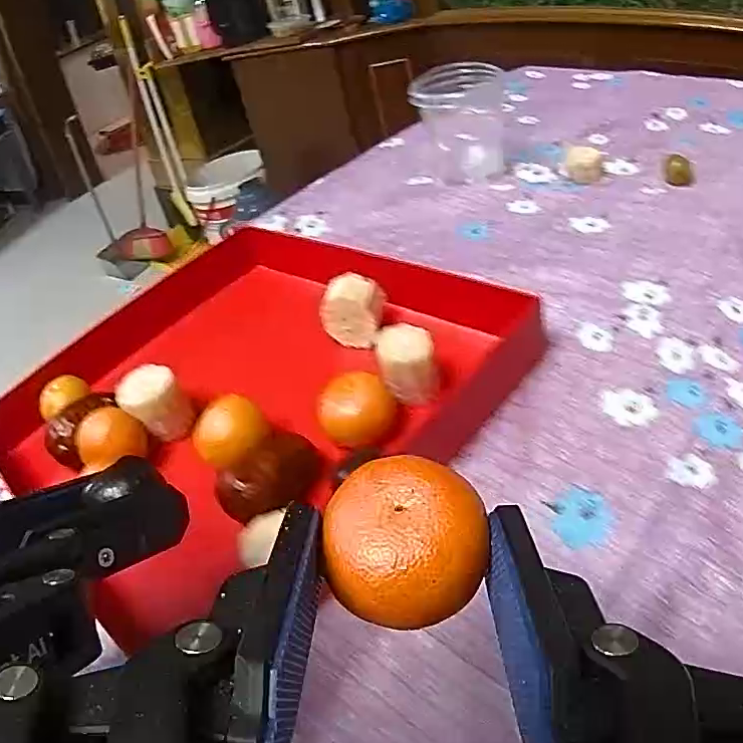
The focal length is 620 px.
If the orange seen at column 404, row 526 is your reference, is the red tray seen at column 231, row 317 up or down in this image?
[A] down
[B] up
B
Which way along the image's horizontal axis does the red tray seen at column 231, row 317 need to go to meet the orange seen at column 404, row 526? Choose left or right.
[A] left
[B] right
B
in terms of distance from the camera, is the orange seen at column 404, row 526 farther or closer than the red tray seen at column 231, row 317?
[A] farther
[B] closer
B
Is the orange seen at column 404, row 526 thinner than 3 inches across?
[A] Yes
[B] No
A
